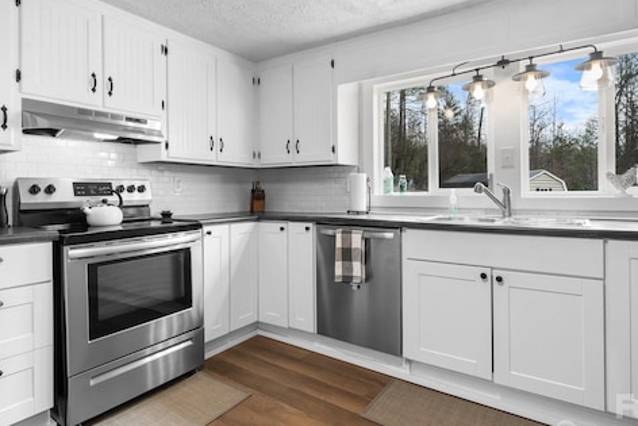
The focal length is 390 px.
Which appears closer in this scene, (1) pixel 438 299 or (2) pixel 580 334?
(2) pixel 580 334

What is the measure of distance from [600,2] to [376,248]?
197 centimetres

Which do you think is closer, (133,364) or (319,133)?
(133,364)

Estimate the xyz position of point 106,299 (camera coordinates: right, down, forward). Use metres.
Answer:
(-1.17, 0.47, 2.21)

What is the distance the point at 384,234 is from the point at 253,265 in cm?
125

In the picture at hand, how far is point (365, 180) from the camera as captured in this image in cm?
319

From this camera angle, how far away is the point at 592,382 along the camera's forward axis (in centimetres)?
198

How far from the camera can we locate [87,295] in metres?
2.10

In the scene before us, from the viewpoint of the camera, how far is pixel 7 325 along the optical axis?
190cm

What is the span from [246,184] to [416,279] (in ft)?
7.26

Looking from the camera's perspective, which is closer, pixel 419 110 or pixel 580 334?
pixel 580 334

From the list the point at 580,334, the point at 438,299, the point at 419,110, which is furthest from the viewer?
the point at 419,110

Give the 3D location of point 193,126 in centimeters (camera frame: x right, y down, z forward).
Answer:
(-102, -72, 317)

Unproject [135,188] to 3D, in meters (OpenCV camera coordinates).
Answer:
(-1.39, -0.19, 2.99)

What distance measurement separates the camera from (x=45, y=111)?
2262 millimetres

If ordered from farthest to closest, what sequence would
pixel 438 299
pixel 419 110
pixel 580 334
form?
pixel 419 110, pixel 438 299, pixel 580 334

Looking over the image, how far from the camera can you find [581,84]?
220 cm

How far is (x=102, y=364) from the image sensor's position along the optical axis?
7.16 feet

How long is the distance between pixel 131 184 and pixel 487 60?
2.78 metres

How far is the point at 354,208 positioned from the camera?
3224 millimetres

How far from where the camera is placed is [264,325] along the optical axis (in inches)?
136

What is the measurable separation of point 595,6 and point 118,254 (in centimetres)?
307

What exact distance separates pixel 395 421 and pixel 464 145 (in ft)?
6.67
